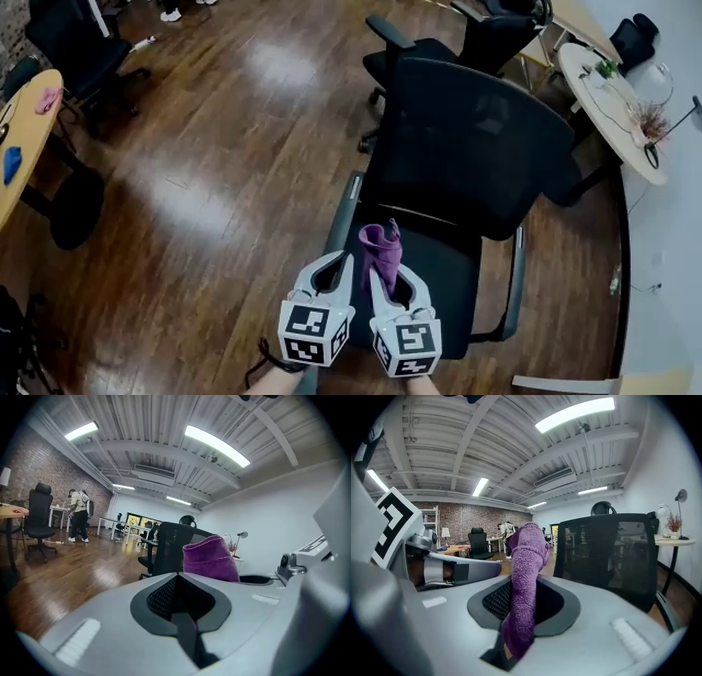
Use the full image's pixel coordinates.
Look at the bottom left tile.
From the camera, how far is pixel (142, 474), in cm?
I'd say 246.5 cm.
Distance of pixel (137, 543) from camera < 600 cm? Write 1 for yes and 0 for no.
1
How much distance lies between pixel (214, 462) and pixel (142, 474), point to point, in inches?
roughly 94.8 in
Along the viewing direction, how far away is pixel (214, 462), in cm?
Roughly 124.3 cm.
